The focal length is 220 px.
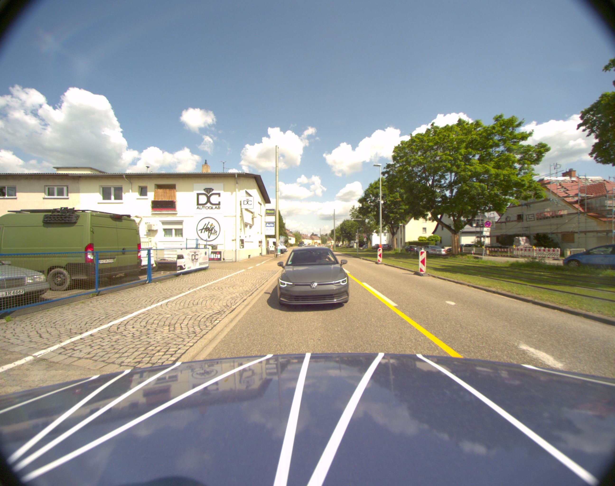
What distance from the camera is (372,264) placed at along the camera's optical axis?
17.4m

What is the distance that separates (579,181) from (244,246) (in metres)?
42.2

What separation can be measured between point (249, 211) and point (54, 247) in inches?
580

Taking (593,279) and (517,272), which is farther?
(517,272)

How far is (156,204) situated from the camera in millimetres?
17585

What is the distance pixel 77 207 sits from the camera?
58.8 feet

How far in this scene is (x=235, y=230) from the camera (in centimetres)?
1789

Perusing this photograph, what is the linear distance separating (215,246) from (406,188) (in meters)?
20.1

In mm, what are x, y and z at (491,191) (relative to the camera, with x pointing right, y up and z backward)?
(15679, 4617, -18575)

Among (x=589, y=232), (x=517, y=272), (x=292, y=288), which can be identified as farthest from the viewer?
(x=589, y=232)

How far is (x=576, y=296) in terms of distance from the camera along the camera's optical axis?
679 cm

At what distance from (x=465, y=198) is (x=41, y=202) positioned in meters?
38.0

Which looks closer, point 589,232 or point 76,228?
point 76,228

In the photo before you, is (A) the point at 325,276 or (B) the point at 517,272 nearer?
(A) the point at 325,276

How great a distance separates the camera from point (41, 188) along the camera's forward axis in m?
17.9

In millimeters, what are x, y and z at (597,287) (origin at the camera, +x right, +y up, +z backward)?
(10367, -1520, -7758)

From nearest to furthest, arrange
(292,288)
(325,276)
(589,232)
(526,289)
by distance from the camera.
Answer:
(292,288), (325,276), (526,289), (589,232)

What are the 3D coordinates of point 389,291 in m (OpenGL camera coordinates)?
(2.74, -1.54, -7.33)

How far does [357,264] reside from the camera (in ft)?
55.8

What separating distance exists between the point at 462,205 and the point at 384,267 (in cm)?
1112

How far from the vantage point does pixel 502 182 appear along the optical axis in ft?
60.4

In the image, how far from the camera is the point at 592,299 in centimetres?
639

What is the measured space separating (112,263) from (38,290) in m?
2.63
